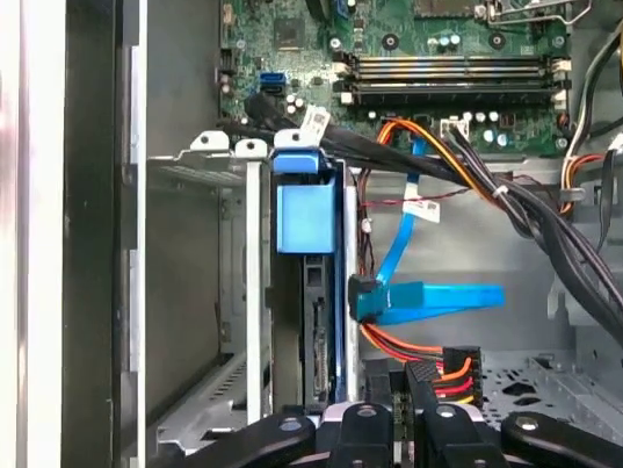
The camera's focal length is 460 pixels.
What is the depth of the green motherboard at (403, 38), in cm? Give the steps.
True size ~ 24.3 cm
Edge pixels: (222, 38), (566, 38)
Size in the image = 566 - 222 = 344 px
Distance = focal length * true size / size in the image = 460 * 24.3 / 344 = 32.5 cm
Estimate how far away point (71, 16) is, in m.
0.165
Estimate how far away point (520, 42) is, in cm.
32.4
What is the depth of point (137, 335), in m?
0.168
